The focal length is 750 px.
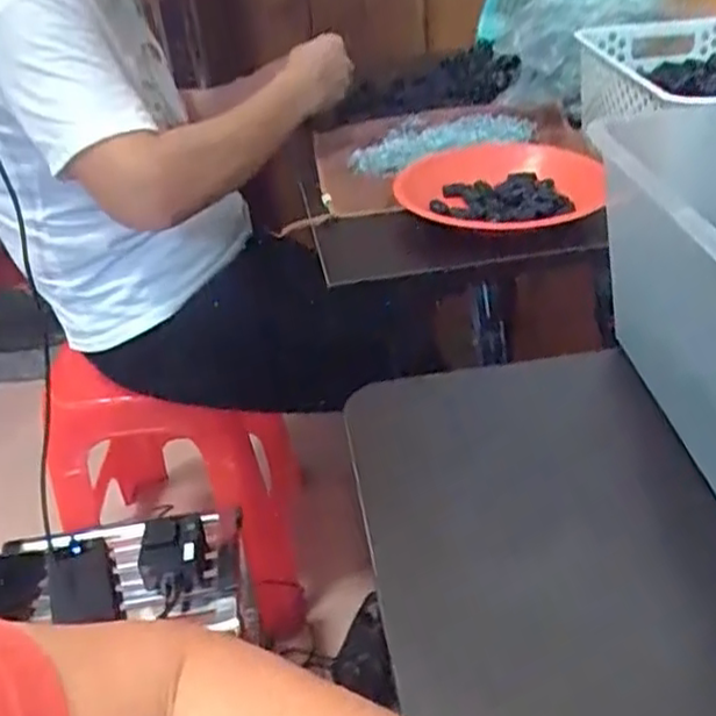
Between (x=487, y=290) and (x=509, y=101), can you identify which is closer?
(x=487, y=290)

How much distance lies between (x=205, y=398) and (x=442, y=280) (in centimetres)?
43.2

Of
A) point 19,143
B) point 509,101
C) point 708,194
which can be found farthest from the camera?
point 509,101

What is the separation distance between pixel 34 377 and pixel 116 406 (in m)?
0.951

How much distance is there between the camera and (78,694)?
241 mm

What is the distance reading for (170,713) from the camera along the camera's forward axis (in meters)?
0.261

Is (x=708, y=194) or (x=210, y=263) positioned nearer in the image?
(x=708, y=194)

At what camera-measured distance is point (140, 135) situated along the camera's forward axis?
714 mm

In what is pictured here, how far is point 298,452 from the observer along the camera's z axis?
5.596 feet

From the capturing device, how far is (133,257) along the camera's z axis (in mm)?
932

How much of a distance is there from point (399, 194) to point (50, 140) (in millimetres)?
359

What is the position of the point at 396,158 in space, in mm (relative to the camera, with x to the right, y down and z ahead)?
(45, -229, 866)

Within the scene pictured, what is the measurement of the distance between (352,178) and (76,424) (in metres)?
0.515

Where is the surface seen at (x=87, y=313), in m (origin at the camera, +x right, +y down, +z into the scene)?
(-0.333, -0.055, 0.928)

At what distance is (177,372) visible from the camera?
991 millimetres

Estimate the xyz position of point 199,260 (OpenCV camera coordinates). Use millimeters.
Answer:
(-206, -126, 982)

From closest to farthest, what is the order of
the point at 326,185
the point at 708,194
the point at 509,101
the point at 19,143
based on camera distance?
the point at 708,194 < the point at 19,143 < the point at 326,185 < the point at 509,101

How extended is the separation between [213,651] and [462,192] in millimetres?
581

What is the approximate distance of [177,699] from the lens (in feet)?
0.871

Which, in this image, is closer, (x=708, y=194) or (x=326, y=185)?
(x=708, y=194)

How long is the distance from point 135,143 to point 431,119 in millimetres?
420

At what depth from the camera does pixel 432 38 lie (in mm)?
1649

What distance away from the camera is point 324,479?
5.883ft
